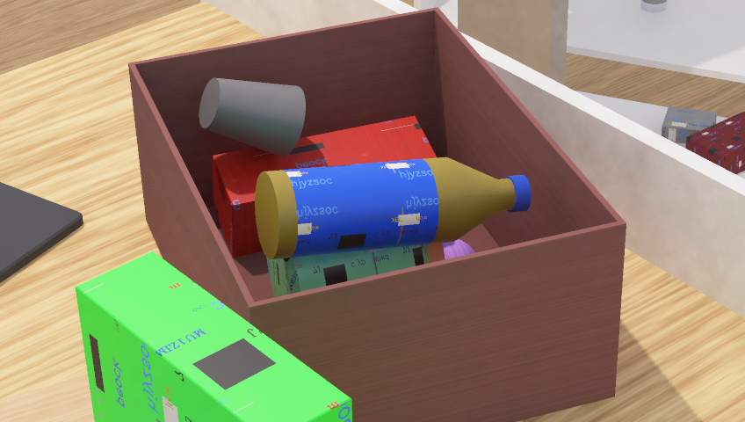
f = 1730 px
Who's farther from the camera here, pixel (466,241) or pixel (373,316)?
Pixel (466,241).
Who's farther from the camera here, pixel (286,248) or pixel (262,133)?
Pixel (262,133).
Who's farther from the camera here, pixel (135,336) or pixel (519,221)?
Pixel (519,221).
